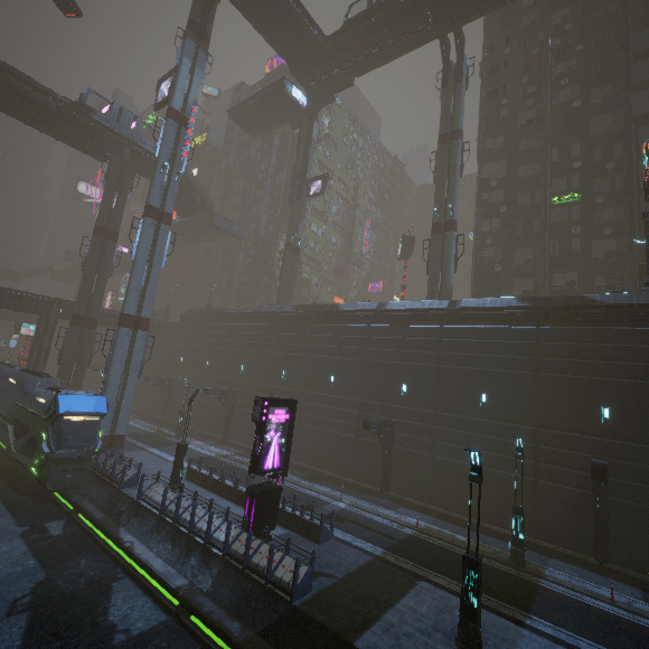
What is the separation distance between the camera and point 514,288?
33.7 m

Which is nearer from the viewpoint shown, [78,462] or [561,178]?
[78,462]

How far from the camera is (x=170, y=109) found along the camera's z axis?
29.9 m

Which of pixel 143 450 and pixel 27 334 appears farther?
pixel 27 334

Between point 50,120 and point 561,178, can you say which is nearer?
point 561,178

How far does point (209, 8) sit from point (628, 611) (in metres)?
48.8

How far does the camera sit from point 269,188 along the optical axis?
58107 millimetres

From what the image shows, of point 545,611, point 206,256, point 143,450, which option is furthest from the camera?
point 206,256

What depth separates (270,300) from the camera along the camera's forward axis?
54.1 metres

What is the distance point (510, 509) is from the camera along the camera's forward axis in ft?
69.7

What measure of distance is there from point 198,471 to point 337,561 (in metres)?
11.0

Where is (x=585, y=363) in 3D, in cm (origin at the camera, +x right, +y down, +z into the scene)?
(1464, 213, 2014)

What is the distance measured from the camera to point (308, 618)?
11390 millimetres

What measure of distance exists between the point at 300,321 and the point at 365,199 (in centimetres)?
4762

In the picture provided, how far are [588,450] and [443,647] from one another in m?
14.0

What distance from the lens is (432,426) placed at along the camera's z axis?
80.8 ft

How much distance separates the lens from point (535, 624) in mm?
12385

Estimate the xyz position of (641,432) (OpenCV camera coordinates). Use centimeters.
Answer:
(1615, 547, 1843)

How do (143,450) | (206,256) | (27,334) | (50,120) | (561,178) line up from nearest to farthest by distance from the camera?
(143,450)
(561,178)
(50,120)
(27,334)
(206,256)

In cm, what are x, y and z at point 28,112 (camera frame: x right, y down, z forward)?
(-2777, -1994, 3295)

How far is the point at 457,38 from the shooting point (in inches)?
1284

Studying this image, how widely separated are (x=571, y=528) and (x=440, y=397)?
949 centimetres

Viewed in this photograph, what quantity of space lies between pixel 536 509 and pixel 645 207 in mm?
24630
